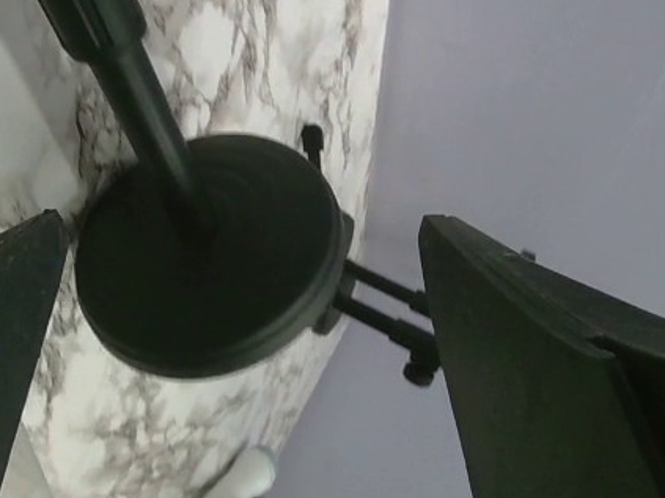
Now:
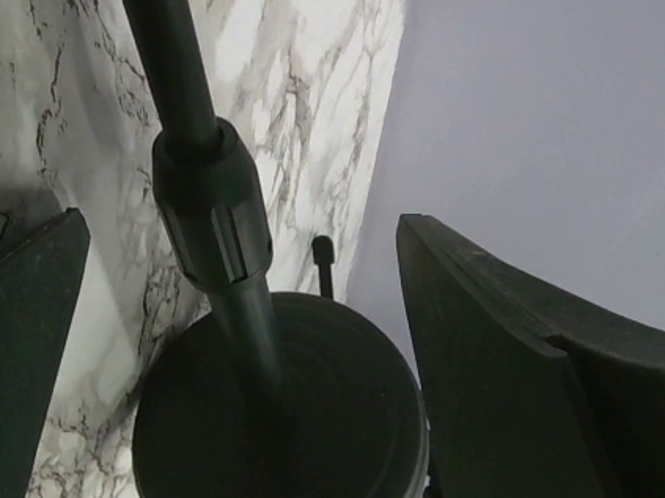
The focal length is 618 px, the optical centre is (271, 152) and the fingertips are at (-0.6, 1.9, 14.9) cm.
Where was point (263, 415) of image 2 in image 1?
[182, 223]
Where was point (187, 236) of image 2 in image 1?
out of view
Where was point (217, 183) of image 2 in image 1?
out of view
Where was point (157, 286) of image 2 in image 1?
[92, 110]
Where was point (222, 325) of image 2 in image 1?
[116, 113]
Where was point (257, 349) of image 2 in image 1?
[156, 143]
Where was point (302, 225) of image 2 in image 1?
[284, 106]
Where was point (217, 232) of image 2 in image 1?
out of view
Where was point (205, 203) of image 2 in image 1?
out of view
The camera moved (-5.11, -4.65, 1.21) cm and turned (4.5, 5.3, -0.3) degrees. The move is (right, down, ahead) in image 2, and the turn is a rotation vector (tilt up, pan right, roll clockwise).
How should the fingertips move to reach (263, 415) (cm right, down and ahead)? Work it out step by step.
In image 1: (182, 223)
Lens distortion: small
Without the rotation = (182, 223) rotated by (-4.5, -5.3, 0.3) degrees = (121, 274)
Disparity in x = 121 - 263 = -142 px
Pixels from centre = 121 - 271 = -150 px
Depth = (focal length * move right - pixels from centre * move ahead) / disparity = (618 * (-5.11) - (-150) * 1.21) / (-142) = (-3157.98 - (-181.5)) / (-142) = -2976.48 / (-142) = 21.0 cm
Right of the camera = (x - centre x) * depth / focal length = (263 - 271) * 21.0 / 618 = -0.3 cm
Down from the camera = (y - centre y) * depth / focal length = (415 - 152) * 21.0 / 618 = 8.9 cm
Offset = (right, down, depth) - fingertips = (-0.3, 8.9, 21.0) - (-0.6, 1.9, 14.9) = (0.3, 7.0, 6.1) cm
Between the fingers? no
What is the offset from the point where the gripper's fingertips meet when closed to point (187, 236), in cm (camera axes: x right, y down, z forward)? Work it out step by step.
In image 1: out of view, so can't triangulate
Depth by eye ~ 13.8 cm
Right of the camera = (x - centre x) * depth / focal length = (187 - 271) * 13.8 / 618 = -1.9 cm
Down from the camera = (y - centre y) * depth / focal length = (236 - 152) * 13.8 / 618 = 1.9 cm
Offset = (right, down, depth) - fingertips = (-1.9, 1.9, 13.8) - (-0.6, 1.9, 14.9) = (-1.3, 0.0, -1.1) cm
Between the fingers? yes
